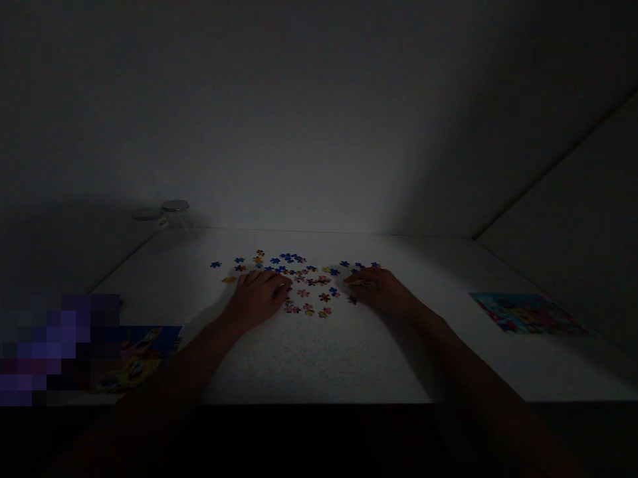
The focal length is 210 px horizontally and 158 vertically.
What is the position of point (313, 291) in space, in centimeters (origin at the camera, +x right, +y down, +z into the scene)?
(-1.3, 13.6, 40.8)

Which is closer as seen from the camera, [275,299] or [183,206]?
[275,299]

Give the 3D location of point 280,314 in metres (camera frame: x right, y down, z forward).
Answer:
(-0.068, 0.174, 0.354)

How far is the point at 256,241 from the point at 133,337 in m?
0.31

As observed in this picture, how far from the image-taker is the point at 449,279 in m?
0.50

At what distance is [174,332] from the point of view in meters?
0.30

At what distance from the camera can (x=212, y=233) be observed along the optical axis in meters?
0.49

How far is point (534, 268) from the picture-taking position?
0.74m

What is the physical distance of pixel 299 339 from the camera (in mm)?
324

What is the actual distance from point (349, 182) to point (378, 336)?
41.3 cm

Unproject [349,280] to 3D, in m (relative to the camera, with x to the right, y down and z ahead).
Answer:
(0.060, 0.114, 0.435)

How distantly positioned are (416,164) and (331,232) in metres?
0.28

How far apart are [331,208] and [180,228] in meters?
0.37

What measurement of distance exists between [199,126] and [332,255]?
19.51 inches

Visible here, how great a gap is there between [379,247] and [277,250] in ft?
0.82

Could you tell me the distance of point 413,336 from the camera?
1.039 ft

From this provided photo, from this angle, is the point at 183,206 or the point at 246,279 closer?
the point at 246,279

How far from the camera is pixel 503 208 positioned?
55.9 centimetres

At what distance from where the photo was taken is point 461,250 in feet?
1.89

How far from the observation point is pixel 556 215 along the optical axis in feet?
2.46
